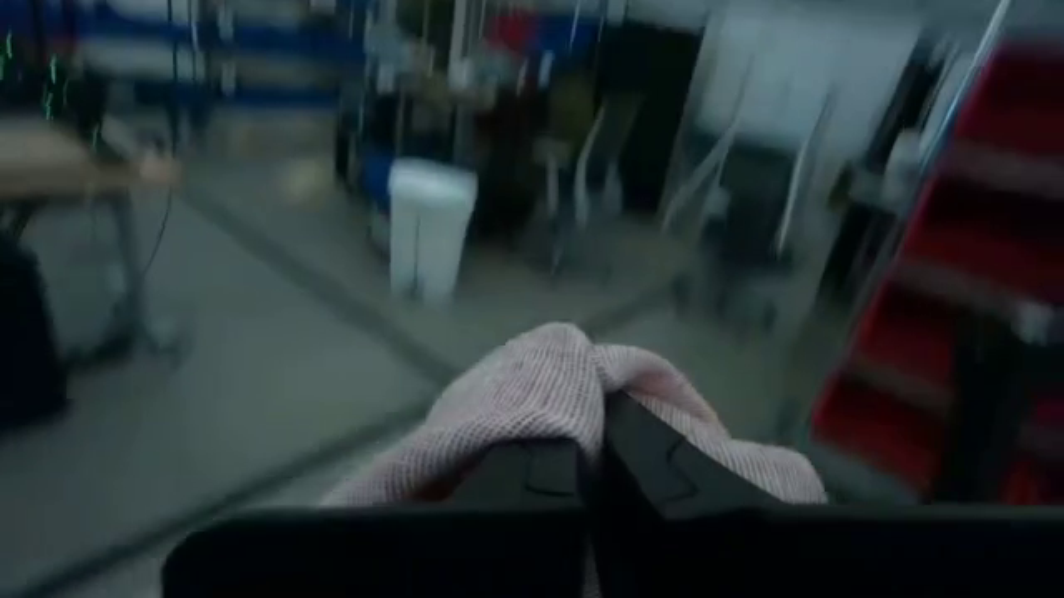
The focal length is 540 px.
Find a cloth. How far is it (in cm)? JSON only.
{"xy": [529, 392], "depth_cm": 7.9}
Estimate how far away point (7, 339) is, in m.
1.49
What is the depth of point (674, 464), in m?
0.07
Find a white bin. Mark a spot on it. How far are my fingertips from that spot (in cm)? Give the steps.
Where the fingertips would meet: pixel (585, 397), depth: about 11.0 cm
White bin: pixel (429, 185), depth: about 270.5 cm
Ahead = object depth - fingertip depth = 270.5 - 11.0 = 259.5 cm
Right of the fingertips: about -54.4 cm
Down from the fingertips: about -61.4 cm
Straight-line distance = sqrt(ahead^2 + right^2 + down^2) = sqrt(259.5^2 + (-54.4)^2 + (-61.4)^2) = 272.2 cm
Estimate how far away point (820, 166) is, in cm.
351.4
